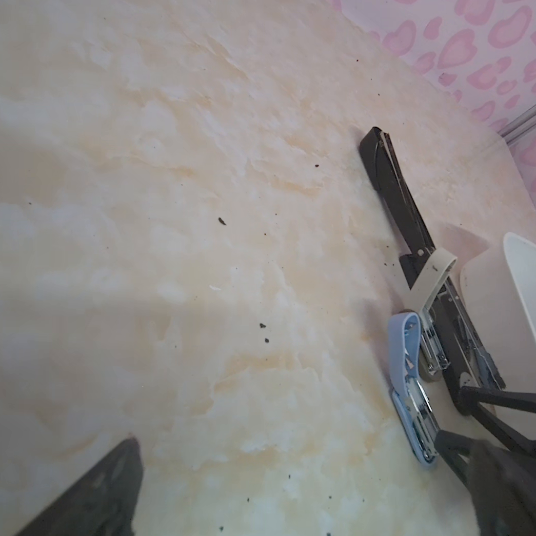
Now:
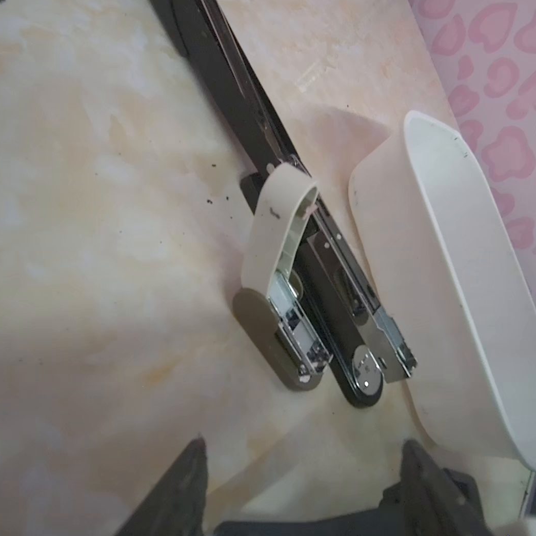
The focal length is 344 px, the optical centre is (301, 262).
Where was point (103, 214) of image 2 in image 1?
[346, 258]
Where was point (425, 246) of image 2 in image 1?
[515, 315]
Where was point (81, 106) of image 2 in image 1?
[340, 210]
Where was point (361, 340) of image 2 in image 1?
[466, 369]
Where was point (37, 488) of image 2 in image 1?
[326, 360]
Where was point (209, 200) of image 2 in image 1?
[385, 263]
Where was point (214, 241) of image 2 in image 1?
[387, 284]
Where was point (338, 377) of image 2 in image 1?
[449, 386]
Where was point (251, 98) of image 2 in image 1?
[413, 214]
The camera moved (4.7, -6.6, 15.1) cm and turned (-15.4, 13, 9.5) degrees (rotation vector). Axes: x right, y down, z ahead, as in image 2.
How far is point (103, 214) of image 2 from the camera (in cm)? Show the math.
Same point in image 1: (346, 258)
Lens distortion: small
Without the rotation = (346, 258) rotated by (15.4, -13, -9.5) degrees = (258, 162)
Disparity in x = 258 − 103 = 155 px
Pixels from centre = 258 − 301 = -43 px
Depth = (focal length × move right − pixels from centre × move ahead) / disparity = (344 × 4.7 − (-43) × 15.1) / 155 = (1616.8 − (-649.3)) / 155 = 2266.1 / 155 = 14.6 cm
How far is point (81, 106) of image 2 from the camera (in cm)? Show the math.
Same point in image 1: (340, 210)
Lens distortion: small, but non-square pixels can throw off triangulation
Depth ≈ 15.3 cm
